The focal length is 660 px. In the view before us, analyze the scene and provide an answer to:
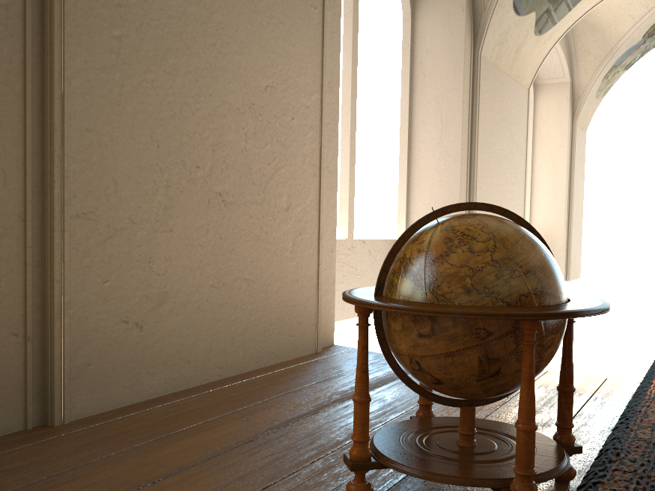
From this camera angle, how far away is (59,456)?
370cm

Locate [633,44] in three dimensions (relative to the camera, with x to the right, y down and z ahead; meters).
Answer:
(7.80, -5.12, 16.82)

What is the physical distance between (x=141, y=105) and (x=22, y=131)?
913 millimetres

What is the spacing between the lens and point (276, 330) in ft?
20.6

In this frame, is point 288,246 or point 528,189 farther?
point 528,189

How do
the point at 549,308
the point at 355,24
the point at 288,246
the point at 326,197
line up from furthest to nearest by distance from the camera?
1. the point at 355,24
2. the point at 326,197
3. the point at 288,246
4. the point at 549,308

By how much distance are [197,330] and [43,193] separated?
1672mm

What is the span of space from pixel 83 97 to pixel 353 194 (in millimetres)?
5467

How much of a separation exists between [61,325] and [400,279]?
2.41 m

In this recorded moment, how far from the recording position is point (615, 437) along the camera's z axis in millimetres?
4076

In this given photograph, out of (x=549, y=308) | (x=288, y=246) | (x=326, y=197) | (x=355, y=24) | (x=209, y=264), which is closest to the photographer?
(x=549, y=308)

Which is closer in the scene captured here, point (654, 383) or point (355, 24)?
point (654, 383)

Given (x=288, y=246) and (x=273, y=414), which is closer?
(x=273, y=414)

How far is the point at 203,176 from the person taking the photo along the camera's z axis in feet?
17.6

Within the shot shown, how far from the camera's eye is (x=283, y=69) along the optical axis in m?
6.24

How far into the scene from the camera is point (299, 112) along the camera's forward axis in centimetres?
650

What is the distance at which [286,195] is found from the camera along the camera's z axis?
6345mm

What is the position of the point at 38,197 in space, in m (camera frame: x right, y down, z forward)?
(-1.81, -0.30, 4.22)

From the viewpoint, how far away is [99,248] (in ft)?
14.8

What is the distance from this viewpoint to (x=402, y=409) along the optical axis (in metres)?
4.74

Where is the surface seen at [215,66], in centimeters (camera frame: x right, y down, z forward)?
(-91, -144, 545)

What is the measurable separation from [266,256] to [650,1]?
44.1ft

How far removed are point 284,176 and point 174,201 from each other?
1469 mm
